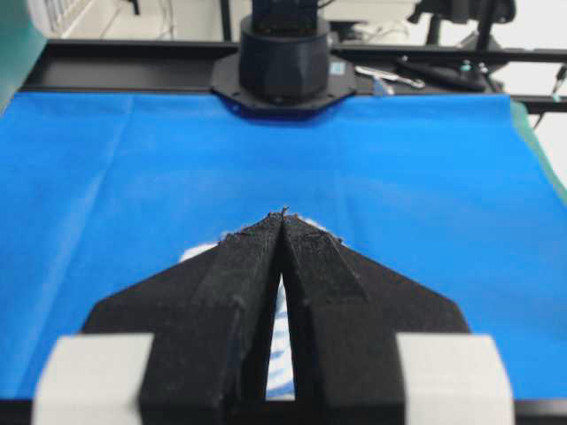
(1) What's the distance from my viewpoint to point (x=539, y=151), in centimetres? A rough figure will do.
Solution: Approximately 71cm.
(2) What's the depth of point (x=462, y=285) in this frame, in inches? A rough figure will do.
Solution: Looks like 20in.
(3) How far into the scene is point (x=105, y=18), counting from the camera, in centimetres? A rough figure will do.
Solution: 351cm.
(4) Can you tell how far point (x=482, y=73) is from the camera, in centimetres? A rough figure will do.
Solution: 90cm, roughly.
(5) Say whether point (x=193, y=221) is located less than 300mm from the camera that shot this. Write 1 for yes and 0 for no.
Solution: 0
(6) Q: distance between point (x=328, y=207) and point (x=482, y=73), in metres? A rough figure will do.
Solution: Close to 0.46m.
